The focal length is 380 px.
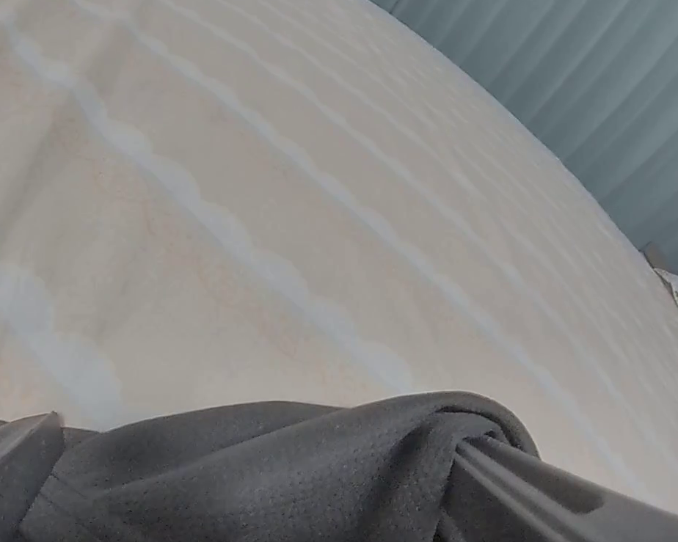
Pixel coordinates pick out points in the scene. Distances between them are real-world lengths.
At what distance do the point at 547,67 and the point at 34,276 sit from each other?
146.8cm

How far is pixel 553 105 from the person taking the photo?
3.923 ft

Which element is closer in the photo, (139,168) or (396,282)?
(139,168)

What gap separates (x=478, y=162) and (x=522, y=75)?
1037 mm

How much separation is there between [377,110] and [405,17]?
1.12m

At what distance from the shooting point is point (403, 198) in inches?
9.57

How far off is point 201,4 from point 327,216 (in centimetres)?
23.7

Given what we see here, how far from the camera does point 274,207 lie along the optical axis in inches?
6.45

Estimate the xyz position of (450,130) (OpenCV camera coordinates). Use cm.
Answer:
(13.1, -15.5, 42.3)

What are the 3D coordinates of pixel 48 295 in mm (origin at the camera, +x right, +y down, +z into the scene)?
(-79, 8, 85)

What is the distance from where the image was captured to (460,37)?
1.15m

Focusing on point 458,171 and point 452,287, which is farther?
point 458,171

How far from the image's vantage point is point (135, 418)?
0.279ft

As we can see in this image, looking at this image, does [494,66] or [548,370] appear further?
[494,66]

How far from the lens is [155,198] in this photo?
12.6cm

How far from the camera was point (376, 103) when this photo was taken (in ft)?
1.07

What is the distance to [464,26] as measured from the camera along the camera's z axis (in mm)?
1128

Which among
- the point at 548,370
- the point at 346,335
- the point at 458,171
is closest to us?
the point at 346,335

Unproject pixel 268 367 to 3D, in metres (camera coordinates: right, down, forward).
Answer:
(-0.022, 0.031, 0.119)

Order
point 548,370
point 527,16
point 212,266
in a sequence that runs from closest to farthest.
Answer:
1. point 212,266
2. point 548,370
3. point 527,16

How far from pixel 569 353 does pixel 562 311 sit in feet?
0.16

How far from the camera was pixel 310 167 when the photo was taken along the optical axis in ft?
0.66

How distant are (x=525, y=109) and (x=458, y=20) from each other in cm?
37.2
